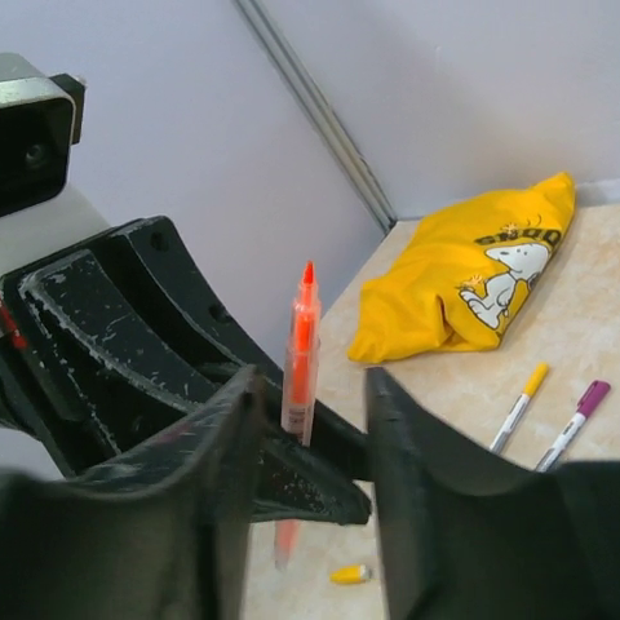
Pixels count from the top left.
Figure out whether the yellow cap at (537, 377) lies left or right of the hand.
The answer is right.
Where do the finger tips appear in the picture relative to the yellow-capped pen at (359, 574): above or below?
In the picture, the finger tips are above the yellow-capped pen at (359, 574).
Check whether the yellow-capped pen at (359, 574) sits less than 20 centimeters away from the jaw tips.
No
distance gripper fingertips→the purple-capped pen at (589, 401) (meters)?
Around 0.405 meters to the purple-capped pen at (589, 401).
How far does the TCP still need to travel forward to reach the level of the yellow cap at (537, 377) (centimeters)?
That'd be 20.3 centimeters.
